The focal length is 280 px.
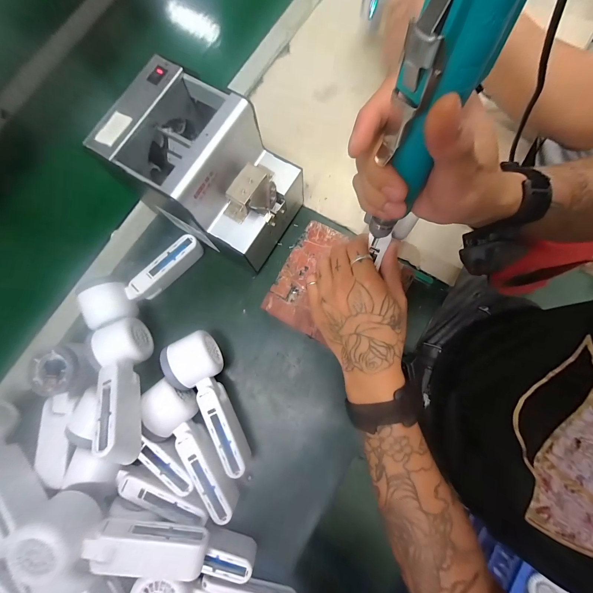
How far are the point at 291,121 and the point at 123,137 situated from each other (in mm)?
259

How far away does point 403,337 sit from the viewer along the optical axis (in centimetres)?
27.4

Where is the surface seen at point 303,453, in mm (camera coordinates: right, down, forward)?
(9, 195, 350)

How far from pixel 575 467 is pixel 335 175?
0.391 metres

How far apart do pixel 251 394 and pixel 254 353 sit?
2.04 inches

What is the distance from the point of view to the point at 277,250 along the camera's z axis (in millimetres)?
394

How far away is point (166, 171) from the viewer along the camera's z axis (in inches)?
13.21

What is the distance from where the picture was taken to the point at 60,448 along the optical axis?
338 mm

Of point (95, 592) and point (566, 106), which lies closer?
point (95, 592)

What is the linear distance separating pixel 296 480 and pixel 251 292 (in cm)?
24.0

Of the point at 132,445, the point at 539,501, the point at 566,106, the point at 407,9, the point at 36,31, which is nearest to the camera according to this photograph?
the point at 539,501

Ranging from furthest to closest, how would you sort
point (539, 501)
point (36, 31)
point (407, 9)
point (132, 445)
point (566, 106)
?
point (36, 31) > point (407, 9) > point (566, 106) > point (132, 445) > point (539, 501)

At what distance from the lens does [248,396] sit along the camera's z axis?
0.361 metres

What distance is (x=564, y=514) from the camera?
20.9cm

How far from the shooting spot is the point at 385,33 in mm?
398

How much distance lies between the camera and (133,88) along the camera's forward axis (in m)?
0.281

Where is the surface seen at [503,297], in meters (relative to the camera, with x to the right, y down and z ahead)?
(0.358, 0.001, 0.488)

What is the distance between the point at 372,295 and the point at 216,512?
28.0 cm

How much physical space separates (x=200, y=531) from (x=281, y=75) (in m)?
0.611

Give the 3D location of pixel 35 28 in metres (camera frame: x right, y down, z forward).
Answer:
(-0.875, -0.898, 0.945)

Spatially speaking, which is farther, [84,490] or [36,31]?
[36,31]

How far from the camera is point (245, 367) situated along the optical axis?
36.9 centimetres

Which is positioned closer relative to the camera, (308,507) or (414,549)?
(414,549)
